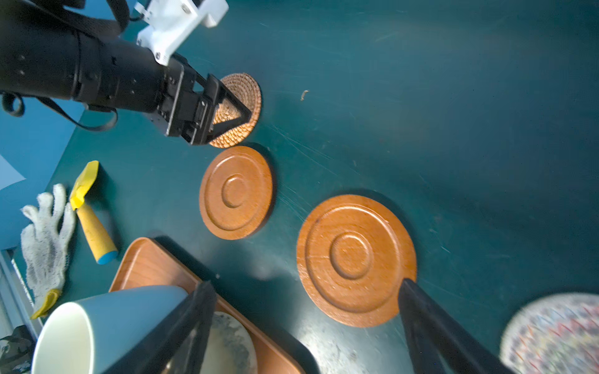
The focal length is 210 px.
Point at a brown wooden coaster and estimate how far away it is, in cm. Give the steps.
Pixel: (356, 255)
Opposite edges: (326, 313), (384, 206)
Size in pixels = √((384 - 326)² + (313 - 206)²) = 122 px
Real size ≈ 10.8 cm
Depth = focal length · real size / size in pixels = 210 · 10.8 / 122 = 18.6 cm
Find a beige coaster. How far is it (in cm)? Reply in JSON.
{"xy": [242, 84], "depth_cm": 29.5}
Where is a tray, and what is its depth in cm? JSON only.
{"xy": [148, 266], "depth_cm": 29.4}
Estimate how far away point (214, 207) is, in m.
0.27
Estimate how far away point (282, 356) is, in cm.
19.7
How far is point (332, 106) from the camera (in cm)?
24.7
